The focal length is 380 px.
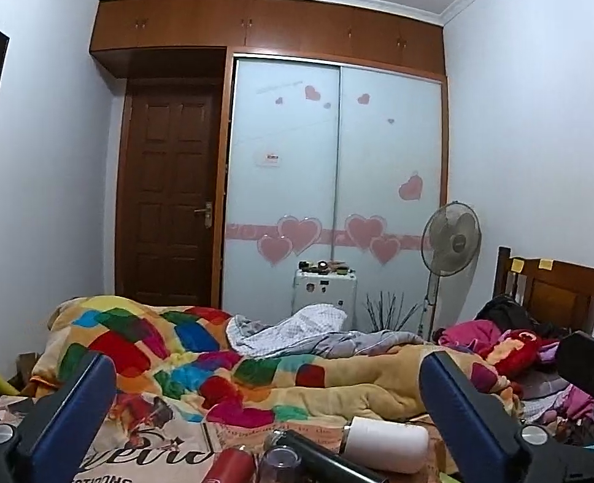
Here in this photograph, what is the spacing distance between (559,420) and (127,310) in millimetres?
1457

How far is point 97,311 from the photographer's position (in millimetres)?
1039

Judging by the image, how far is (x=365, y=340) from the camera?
43.73 inches

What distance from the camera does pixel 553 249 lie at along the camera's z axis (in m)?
1.43

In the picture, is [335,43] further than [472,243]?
Yes

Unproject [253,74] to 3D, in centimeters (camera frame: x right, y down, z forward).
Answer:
(-27.7, -111.4, 233.1)

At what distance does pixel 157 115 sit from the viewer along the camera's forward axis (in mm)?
2853

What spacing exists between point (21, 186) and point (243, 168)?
1.36 meters

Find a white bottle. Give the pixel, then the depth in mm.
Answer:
(384,445), 515 mm

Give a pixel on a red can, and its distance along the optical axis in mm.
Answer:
(224,482), 424 mm

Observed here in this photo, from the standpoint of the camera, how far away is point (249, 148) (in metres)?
2.38

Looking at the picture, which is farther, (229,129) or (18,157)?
(229,129)

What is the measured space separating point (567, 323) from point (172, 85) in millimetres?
3135

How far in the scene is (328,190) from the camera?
8.032 ft

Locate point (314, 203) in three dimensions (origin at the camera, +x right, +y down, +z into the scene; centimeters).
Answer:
(11.4, -24.9, 244.7)

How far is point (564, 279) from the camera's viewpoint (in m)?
1.28

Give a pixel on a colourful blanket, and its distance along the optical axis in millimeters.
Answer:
(206, 370), 1030 millimeters

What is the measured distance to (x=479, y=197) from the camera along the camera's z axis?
6.936 feet

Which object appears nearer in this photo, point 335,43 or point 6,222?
point 6,222

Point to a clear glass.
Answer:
(283,480)

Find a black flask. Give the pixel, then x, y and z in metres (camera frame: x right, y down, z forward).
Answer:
(332,469), at (0.056, 0.325, 0.469)

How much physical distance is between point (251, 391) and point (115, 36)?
97.13 inches
